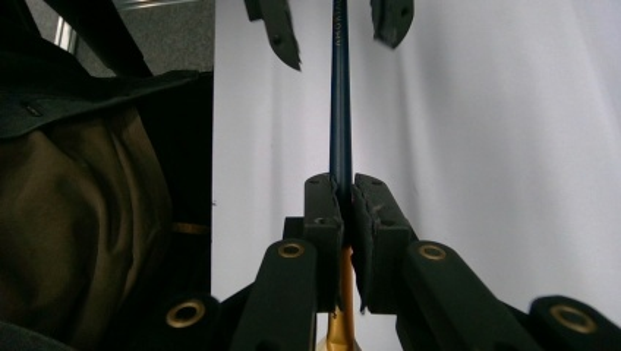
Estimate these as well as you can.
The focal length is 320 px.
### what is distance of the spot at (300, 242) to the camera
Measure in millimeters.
roughly 72 millimeters

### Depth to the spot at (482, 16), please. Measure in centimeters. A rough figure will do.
roughly 24 centimeters

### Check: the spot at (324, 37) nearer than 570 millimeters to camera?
yep

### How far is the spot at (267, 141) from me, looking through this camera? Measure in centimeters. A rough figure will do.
roughly 23 centimeters

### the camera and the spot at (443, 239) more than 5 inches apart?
yep

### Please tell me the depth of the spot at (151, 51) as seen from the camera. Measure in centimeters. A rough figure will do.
roughly 101 centimeters

